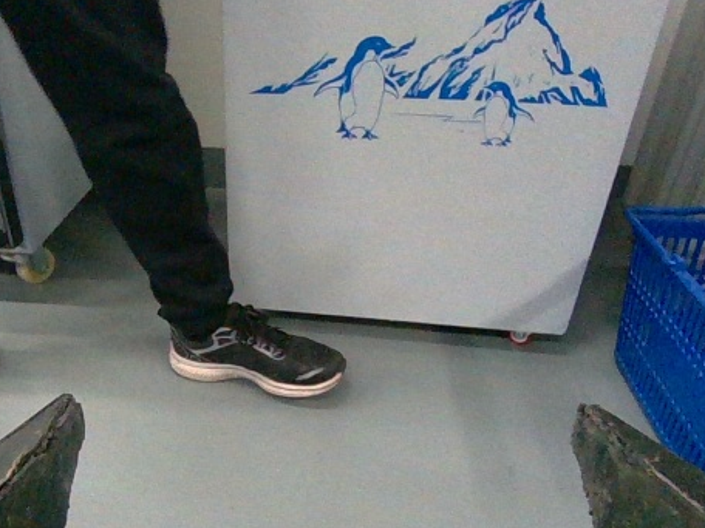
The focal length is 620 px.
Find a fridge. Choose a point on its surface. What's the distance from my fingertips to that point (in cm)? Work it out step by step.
Where the fingertips would meet: pixel (326, 422), depth ≈ 10.2 cm
Fridge: pixel (427, 116), depth ≈ 80.3 cm
Forward = object depth - fingertip depth = 80.3 - 10.2 = 70.1 cm
Right of the fingertips ≈ 19.4 cm
Down from the fingertips ≈ -25.1 cm
Distance = sqrt(forward^2 + right^2 + down^2) = sqrt(70.1^2 + 19.4^2 + (-25.1)^2) = 76.9 cm
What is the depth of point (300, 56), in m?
0.79
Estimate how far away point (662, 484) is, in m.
0.08
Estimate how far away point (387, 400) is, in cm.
86.8
